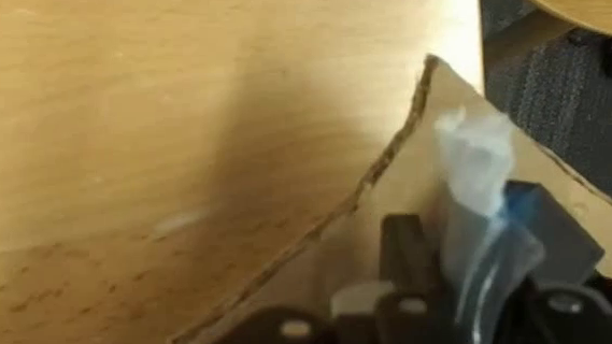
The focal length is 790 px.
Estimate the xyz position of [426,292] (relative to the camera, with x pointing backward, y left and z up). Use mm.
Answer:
(-132, -20, -20)

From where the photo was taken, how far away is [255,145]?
0.760 feet

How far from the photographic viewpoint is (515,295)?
14.0 centimetres

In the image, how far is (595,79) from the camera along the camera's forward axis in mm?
1330

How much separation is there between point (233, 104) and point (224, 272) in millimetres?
49

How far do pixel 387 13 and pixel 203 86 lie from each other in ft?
0.199

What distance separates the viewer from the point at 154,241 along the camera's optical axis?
0.224m

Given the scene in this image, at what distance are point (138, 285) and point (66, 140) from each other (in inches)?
1.76

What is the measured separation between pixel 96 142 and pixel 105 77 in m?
0.018

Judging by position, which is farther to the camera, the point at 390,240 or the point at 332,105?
the point at 332,105

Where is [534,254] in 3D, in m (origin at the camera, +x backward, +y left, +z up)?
(-0.148, -0.043, -0.016)

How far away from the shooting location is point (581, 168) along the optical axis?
4.381 feet

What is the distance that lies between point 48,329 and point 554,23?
0.636 meters

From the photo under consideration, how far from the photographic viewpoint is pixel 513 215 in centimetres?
15.0

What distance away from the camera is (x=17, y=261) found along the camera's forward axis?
0.213 m

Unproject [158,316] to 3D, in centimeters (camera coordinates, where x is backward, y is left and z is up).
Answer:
(-22.6, 4.2, -4.2)

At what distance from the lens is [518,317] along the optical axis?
0.137m

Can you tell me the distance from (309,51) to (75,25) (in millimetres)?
65

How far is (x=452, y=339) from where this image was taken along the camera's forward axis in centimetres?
11.0

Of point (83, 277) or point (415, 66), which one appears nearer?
point (83, 277)

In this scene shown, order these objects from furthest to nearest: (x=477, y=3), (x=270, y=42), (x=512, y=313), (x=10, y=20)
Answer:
1. (x=477, y=3)
2. (x=270, y=42)
3. (x=10, y=20)
4. (x=512, y=313)

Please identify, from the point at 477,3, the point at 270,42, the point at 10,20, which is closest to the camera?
the point at 10,20
